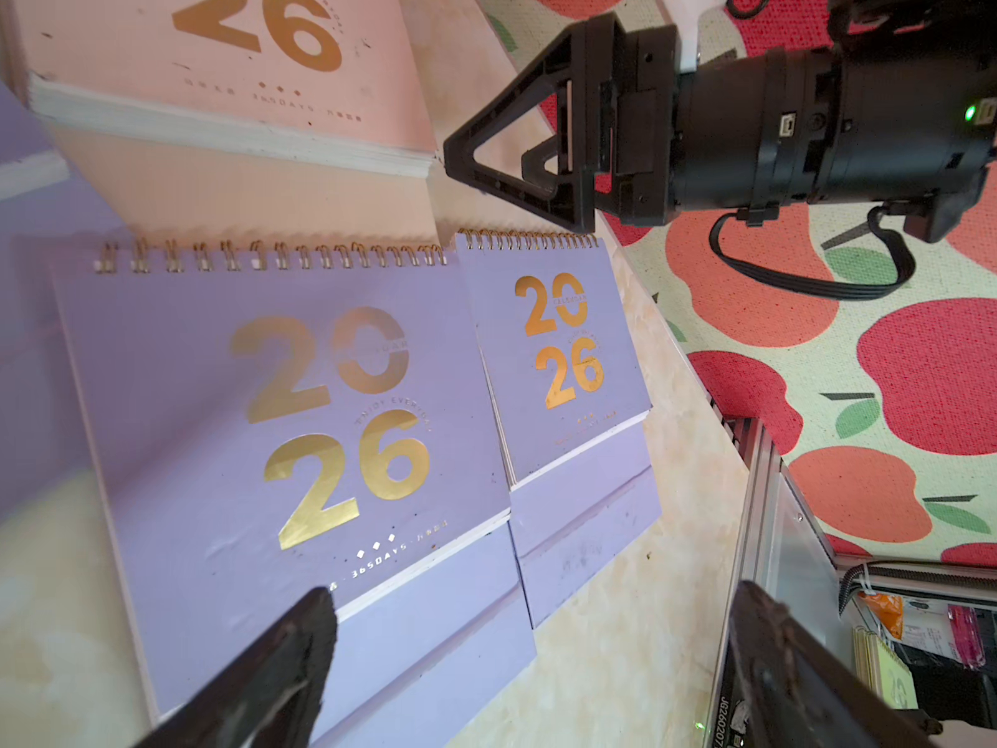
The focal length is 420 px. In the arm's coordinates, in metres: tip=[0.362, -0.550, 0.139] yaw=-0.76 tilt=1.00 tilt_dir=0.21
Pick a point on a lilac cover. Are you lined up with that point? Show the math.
Lilac cover: pixel (200, 512)
Spot straight below the gripper: (347, 556)
Error right in the picture ≈ -0.054 m
Error up in the picture ≈ 0.018 m
Picture right, in the arm's axes = (cos(yaw), sin(yaw)) = (cos(-0.76), sin(-0.76)) = (0.725, -0.689)
Picture up, in the arm's axes = (-sin(yaw), cos(yaw)) = (0.689, 0.725)
Move = error right · picture right + error up · picture up = -0.054 · (0.725, -0.689) + 0.018 · (0.689, 0.725) = (-0.027, 0.050) m
Target = tip + move = (0.362, -0.550) + (-0.027, 0.050) = (0.335, -0.500) m
Distance to move = √((-0.027)² + 0.050²) = 0.057 m
Lined up (within 0.02 m)? 0.057 ≥ 0.02, so no
